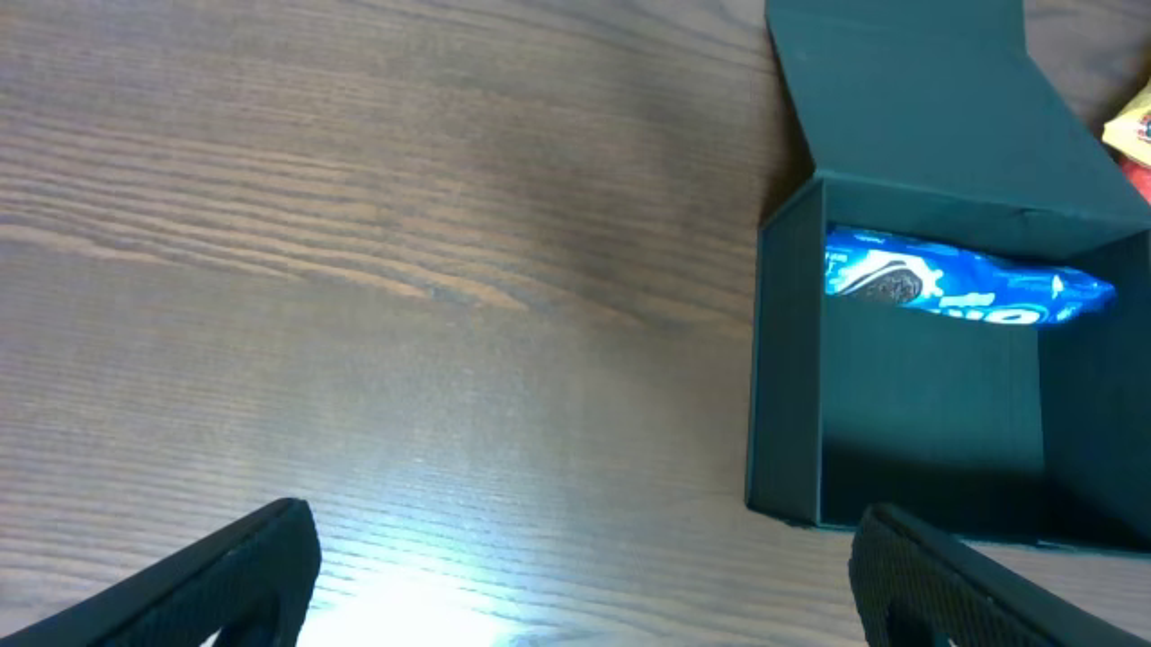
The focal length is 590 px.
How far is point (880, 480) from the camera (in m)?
0.360
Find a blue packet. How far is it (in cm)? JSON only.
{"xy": [885, 268], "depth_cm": 33.5}
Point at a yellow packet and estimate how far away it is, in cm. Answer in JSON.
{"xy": [1124, 132], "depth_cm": 39.2}
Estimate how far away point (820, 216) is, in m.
0.304
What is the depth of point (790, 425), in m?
0.307
